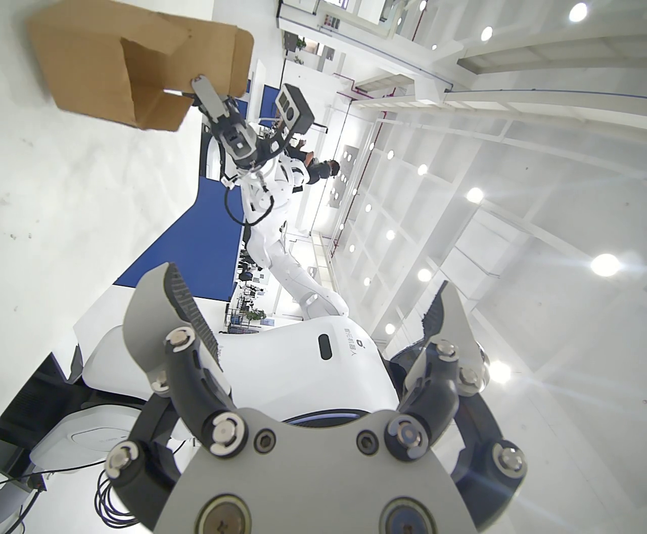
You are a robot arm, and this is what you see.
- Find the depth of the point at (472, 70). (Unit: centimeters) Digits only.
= 477.6
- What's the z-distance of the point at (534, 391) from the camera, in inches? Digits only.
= 126.4
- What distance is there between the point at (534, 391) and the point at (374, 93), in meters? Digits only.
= 8.724
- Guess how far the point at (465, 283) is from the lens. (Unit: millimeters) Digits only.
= 4540
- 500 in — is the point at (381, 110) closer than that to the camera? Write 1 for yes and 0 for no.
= 1
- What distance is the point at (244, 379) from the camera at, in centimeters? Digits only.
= 47.6
